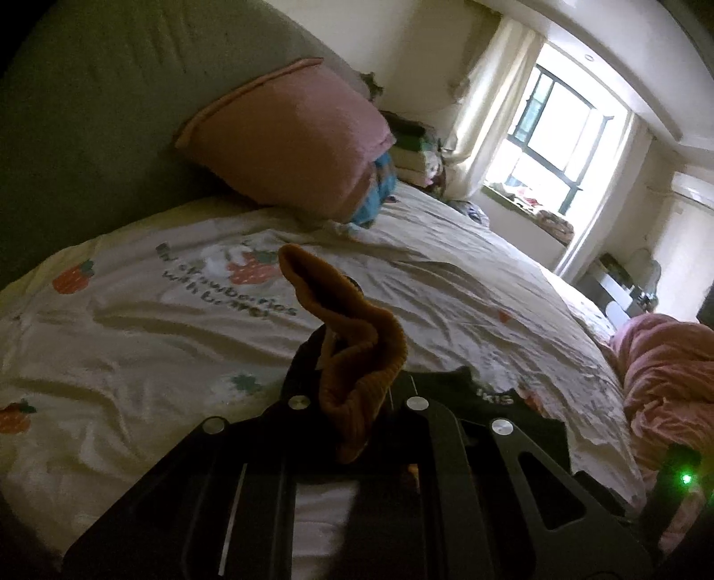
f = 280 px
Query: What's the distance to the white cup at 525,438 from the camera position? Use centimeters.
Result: I can't see the white cup here.
Query: Point to a white strawberry-print sheet.
Result: 134,322
Query: Which is farther away in this picture, point 567,213 or point 429,99?
Result: Point 567,213
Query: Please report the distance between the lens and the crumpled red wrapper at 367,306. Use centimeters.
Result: This image doesn't seem to have a crumpled red wrapper in it.
